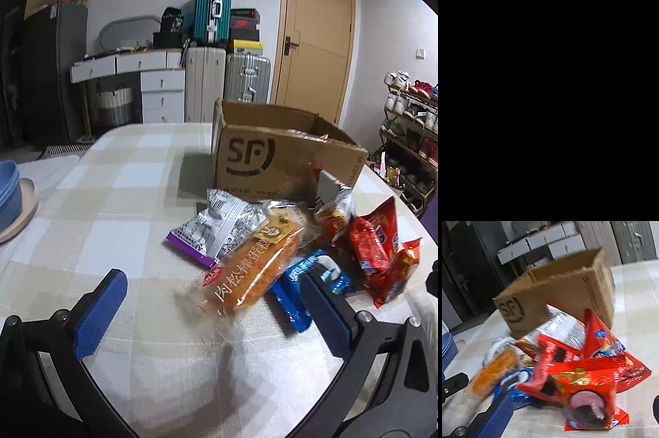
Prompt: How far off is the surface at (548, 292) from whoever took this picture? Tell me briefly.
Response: Depth: 0.270 m.

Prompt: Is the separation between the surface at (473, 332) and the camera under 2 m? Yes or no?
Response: yes

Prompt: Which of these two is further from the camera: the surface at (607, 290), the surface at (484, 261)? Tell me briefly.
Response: the surface at (484, 261)

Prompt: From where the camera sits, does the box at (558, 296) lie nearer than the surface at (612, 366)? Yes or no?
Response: no

